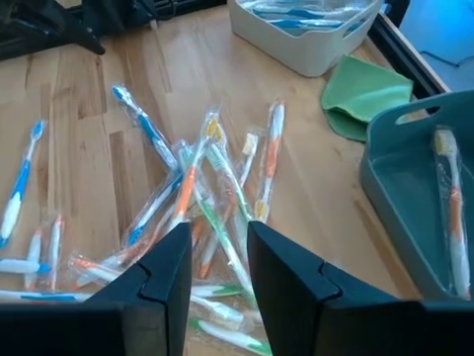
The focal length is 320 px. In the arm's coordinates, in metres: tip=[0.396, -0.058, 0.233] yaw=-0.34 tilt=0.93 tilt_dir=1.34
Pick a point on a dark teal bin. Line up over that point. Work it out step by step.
Dark teal bin: at (425, 169)
Spot straight below the gripper: (243, 325)
Gap right in the image ≈ 0.217 m
Gap up in the image ≈ 0.155 m
Image right, in the arm's axes = (cos(yaw), sin(yaw)) = (cos(-0.34), sin(-0.34)) = (0.943, -0.333)
Image up, in the arm's axes = (-sin(yaw), cos(yaw)) = (0.333, 0.943)
Move = gap right × image right + gap up × image up = 0.217 × (0.943, -0.333) + 0.155 × (0.333, 0.943) = (0.256, 0.074) m
New position = tip + move = (0.396, -0.058) + (0.256, 0.074) = (0.652, 0.016) m
Length of the move = √(0.256² + 0.074²) = 0.266 m
Lined up to begin with (within 0.02 m)? 0.266 ≥ 0.02, so no
